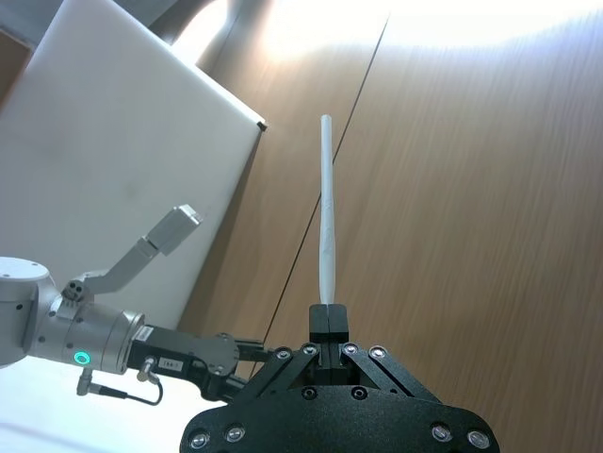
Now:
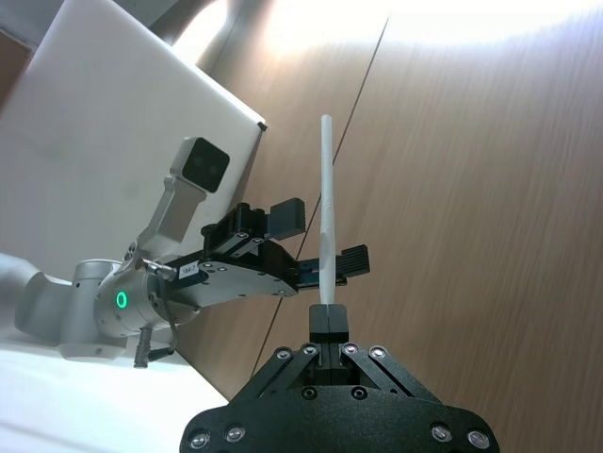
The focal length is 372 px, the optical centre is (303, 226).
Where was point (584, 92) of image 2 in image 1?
[583, 92]
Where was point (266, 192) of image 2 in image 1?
[266, 190]
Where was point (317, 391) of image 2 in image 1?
on the gripper
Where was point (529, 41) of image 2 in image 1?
[529, 41]
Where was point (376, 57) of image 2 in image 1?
[375, 57]
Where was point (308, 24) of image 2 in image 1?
[308, 24]
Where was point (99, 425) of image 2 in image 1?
[98, 424]
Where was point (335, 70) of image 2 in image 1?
[335, 70]
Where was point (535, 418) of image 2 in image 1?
[535, 416]
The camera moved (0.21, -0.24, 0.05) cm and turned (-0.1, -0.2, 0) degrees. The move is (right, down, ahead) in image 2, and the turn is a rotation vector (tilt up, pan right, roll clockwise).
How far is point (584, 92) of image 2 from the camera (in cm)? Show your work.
In image 1: (583, 92)
Lens distortion: small
Without the rotation = (583, 92) rotated by (0.1, 0.2, 0) degrees = (585, 91)
Parallax in x = 585 - 584 = 1 px, too small to triangulate
Depth by eye ~ 47.8 cm
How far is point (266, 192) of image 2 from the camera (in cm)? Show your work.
In image 1: (266, 190)
Lens distortion: small
Without the rotation = (266, 190) rotated by (0.1, 0.2, 0) degrees = (267, 189)
Parallax in y = 189 - 192 = -3 px, too small to triangulate
Depth by eye ~ 90.6 cm
